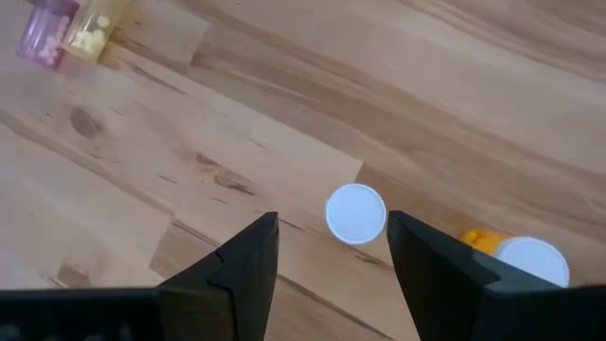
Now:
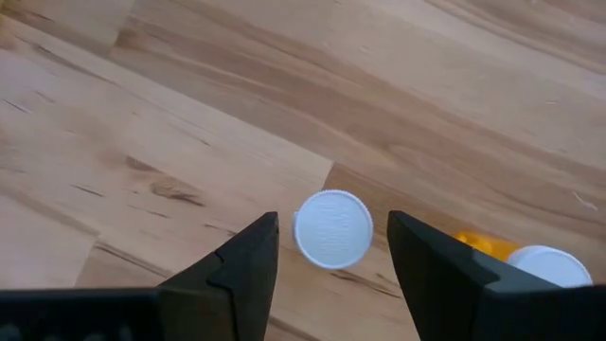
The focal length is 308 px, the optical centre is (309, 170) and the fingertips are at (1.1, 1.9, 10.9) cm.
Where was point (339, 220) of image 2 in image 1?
[359, 207]
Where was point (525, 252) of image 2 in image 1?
[509, 242]
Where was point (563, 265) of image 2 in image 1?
[543, 254]
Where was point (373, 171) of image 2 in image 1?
[397, 172]
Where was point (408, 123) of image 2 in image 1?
[430, 131]
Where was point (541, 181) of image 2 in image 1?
[551, 186]
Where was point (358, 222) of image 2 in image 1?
[373, 209]
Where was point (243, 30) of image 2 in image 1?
[293, 52]
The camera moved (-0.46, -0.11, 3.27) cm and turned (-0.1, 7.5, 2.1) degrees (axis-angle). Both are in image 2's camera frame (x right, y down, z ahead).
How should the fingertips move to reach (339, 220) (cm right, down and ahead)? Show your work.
Match in image 1: (359, 207)
Lens distortion: small
Corrected for the turn = (359, 207) rotated by (0.1, -7.5, -2.1) degrees = (320, 205)
Shift in x = 320 − 339 = -19 px
Pixels from centre = 320 − 309 = 11 px
Depth = (focal length × move right − pixels from centre × move ahead) / shift = (308 × (-0.46) − 11 × 3.27) / (-19) = (-141.68 − 35.97) / (-19) = -177.65 / (-19) = 9.3 cm
Right of the camera = (x − centre x) × depth / focal length = (339 − 309) × 9.3 / 308 = 0.9 cm
Down from the camera = (y − centre y) × depth / focal length = (220 − 170) × 9.3 / 308 = 1.5 cm
From the fingertips = (right, down, depth) − fingertips = (0.9, 1.5, 9.3) − (1.1, 1.9, 10.9) = (-0.2, -0.4, -1.6) cm
Would closing now pinch that exact spot? yes
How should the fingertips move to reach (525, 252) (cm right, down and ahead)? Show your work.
Match in image 1: (509, 242)
Lens distortion: small
Corrected for the turn = (509, 242) rotated by (0.1, -7.5, -2.1) degrees = (458, 230)
Shift in x = 458 − 525 = -67 px
Pixels from centre = 458 − 309 = 149 px
Depth = (focal length × move right − pixels from centre × move ahead) / shift = (308 × (-0.46) − 149 × 3.27) / (-67) = (-141.68 − 487.23) / (-67) = -628.91 / (-67) = 9.4 cm
Right of the camera = (x − centre x) × depth / focal length = (525 − 309) × 9.4 / 308 = 6.6 cm
Down from the camera = (y − centre y) × depth / focal length = (252 − 170) × 9.4 / 308 = 2.5 cm
From the fingertips = (right, down, depth) − fingertips = (6.6, 2.5, 9.4) − (1.1, 1.9, 10.9) = (5.5, 0.6, -1.5) cm
Would closing now pinch that exact spot? no
